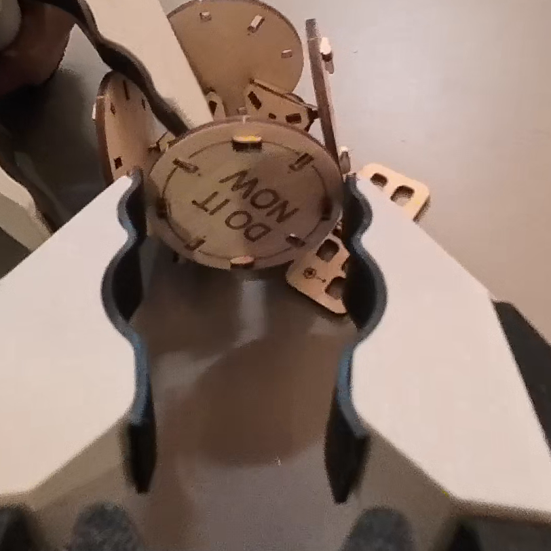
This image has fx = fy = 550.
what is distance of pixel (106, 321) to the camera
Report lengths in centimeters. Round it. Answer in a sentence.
Seen from the camera, pixel (106, 321) lies at a depth of 9 cm.

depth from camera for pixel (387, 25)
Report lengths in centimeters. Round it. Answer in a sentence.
Looking through the camera, pixel (387, 25) is about 22 cm away.

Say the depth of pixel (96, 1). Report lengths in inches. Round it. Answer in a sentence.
The distance between the lens and pixel (96, 1) is 6 in.

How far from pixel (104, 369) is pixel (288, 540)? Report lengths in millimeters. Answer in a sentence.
The vector from pixel (288, 540) to pixel (104, 369) has a length of 98 mm.

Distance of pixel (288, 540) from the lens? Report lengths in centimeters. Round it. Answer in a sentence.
The depth of pixel (288, 540) is 15 cm.

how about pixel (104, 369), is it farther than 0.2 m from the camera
no

